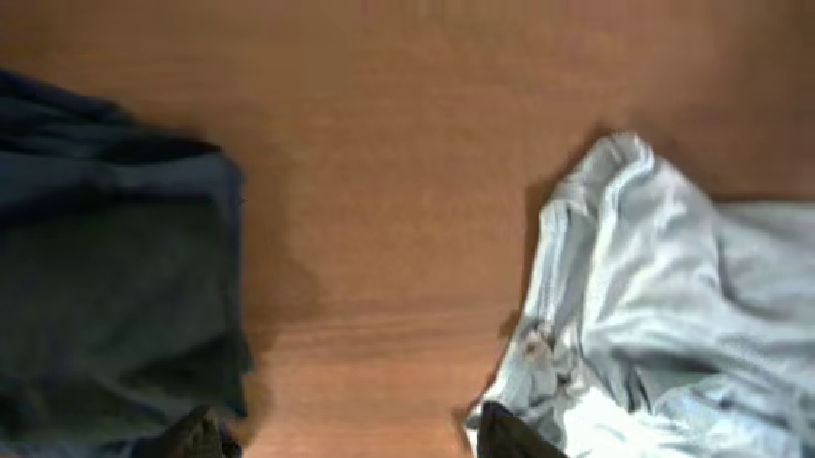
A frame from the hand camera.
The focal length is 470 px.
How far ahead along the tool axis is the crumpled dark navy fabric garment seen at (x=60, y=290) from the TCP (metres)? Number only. 0.17
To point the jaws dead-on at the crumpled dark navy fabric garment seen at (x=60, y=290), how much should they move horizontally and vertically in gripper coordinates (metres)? 0.17 to the left, 0.07 down
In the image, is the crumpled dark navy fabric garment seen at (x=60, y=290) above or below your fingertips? above
